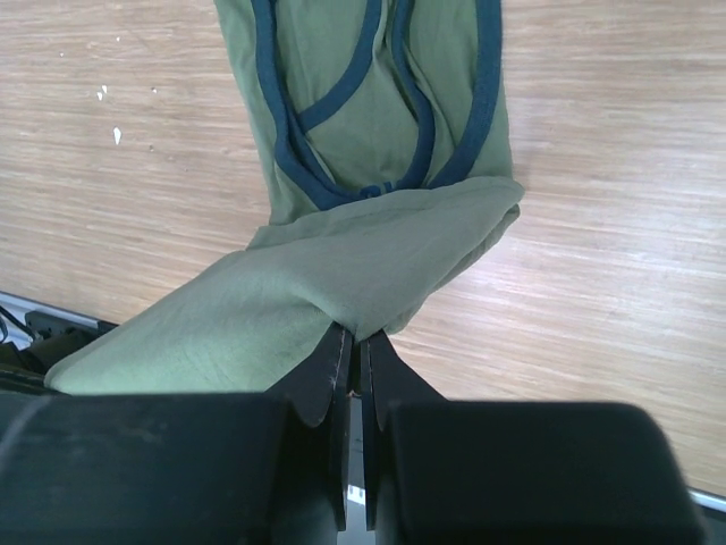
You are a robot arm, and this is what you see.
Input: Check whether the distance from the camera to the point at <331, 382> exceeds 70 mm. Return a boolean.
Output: true
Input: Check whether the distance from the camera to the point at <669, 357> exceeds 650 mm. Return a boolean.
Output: false
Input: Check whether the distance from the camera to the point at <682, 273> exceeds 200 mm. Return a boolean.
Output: true
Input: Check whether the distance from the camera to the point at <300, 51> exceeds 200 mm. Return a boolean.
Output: true
